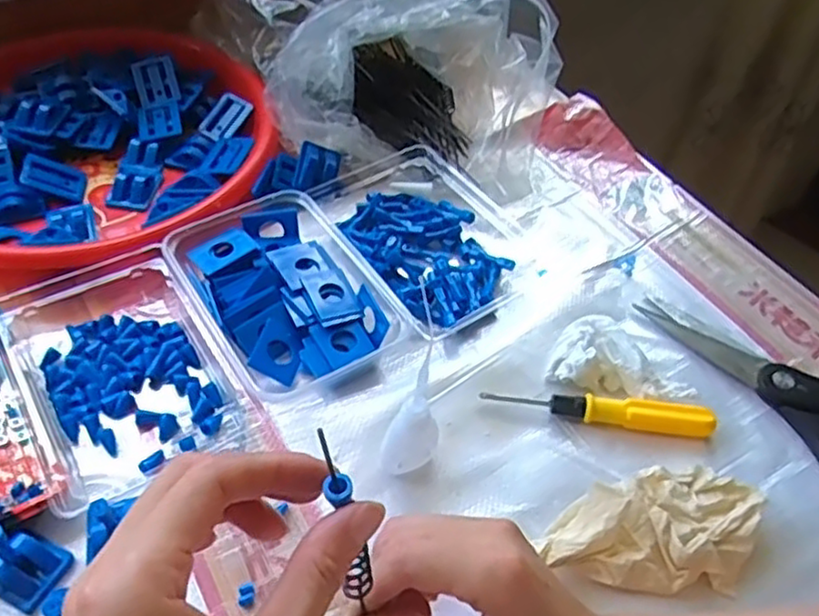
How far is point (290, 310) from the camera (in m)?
0.458
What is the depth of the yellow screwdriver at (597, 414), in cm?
43.5
